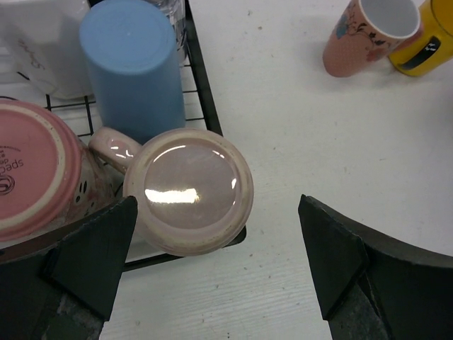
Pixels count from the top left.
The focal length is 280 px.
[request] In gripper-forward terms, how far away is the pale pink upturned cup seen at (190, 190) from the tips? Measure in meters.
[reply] approx. 0.024 m
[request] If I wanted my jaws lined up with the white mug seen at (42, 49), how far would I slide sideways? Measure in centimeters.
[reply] left 14.1 cm
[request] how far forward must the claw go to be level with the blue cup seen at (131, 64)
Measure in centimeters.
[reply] approx. 8.3 cm
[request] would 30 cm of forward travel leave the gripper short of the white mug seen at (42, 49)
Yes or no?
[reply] no
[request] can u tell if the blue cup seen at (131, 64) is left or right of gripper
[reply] left
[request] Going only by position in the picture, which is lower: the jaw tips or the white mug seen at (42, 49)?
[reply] the jaw tips
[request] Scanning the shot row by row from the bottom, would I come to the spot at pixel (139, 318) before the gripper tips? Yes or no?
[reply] yes
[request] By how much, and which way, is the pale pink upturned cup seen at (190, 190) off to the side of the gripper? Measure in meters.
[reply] left 0.017 m
